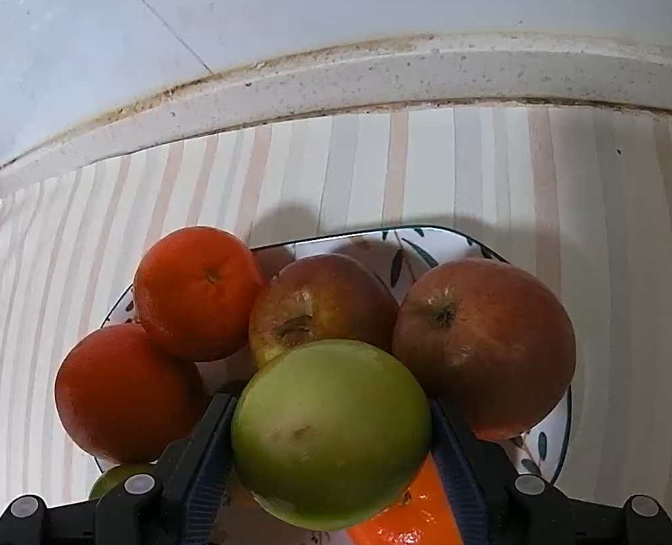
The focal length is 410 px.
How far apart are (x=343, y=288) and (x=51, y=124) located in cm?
33.3

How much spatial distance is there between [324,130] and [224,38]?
3.47 inches

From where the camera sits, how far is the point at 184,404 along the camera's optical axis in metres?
0.181

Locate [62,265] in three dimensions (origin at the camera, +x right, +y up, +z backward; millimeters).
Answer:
(-252, 10, -323)

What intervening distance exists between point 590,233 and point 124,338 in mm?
239

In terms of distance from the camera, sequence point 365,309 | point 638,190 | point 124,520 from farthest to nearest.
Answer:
point 638,190, point 365,309, point 124,520

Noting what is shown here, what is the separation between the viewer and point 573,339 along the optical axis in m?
0.126

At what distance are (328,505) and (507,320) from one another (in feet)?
0.241

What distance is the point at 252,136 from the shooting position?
278 mm

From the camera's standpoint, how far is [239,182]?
270 millimetres

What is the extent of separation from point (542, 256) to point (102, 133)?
338mm

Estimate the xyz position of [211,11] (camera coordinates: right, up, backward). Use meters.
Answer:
(-0.069, 0.149, -0.193)

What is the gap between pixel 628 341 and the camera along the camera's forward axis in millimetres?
163

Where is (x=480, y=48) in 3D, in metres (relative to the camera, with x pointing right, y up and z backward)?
(0.078, 0.122, -0.190)

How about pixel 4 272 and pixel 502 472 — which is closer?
pixel 502 472

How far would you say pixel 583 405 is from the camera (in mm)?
163

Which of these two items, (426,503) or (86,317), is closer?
(426,503)

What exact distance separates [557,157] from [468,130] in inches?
2.11

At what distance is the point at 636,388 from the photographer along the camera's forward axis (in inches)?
6.10

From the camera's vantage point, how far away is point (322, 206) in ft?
0.793

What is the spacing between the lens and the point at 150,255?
17.7 cm

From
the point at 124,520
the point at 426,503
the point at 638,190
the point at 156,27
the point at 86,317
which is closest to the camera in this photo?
the point at 124,520

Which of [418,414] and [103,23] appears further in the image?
[103,23]
